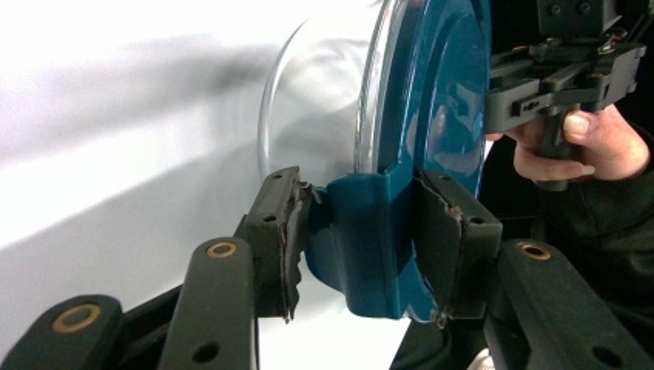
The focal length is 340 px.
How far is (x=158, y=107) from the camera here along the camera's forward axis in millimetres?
154

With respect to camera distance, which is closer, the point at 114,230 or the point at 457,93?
the point at 114,230

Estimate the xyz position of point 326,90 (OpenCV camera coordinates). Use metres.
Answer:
(-0.001, -0.069, 0.243)

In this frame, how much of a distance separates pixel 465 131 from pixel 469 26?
0.157 ft

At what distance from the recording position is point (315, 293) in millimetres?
179

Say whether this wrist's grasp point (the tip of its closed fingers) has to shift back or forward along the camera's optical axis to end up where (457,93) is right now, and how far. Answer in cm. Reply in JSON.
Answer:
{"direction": "forward", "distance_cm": 3.5}

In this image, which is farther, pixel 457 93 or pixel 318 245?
pixel 457 93

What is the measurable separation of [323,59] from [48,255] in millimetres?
204

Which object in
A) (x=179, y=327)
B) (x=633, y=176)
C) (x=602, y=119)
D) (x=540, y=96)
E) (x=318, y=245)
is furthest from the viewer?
(x=633, y=176)

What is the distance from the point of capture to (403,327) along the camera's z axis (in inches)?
8.61

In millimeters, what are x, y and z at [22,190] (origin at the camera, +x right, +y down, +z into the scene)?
(-103, 2, 112)

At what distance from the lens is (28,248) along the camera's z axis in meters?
0.108

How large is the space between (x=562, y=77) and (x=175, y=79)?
8.36 inches

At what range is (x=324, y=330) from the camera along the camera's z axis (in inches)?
6.92

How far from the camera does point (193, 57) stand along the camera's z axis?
17.5cm

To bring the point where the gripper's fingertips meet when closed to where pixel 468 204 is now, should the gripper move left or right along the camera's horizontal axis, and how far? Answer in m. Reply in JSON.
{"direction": "right", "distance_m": 0.024}

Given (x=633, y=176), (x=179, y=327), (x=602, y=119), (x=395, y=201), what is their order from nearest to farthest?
(x=179, y=327)
(x=395, y=201)
(x=602, y=119)
(x=633, y=176)

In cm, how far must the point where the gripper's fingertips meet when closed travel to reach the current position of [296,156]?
9.7

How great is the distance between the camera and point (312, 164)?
0.209 m

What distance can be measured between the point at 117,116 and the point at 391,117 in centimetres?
11.6

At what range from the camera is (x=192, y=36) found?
17.9 cm

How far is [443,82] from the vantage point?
5.07 inches

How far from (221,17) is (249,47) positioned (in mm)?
22

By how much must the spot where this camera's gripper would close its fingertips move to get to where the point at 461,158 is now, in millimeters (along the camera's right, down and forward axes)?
(58, -21, 54)

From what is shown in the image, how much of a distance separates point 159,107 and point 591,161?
30.0 centimetres

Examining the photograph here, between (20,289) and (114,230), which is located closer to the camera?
(20,289)

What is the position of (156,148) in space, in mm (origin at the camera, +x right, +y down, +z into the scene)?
(-75, -16, 147)
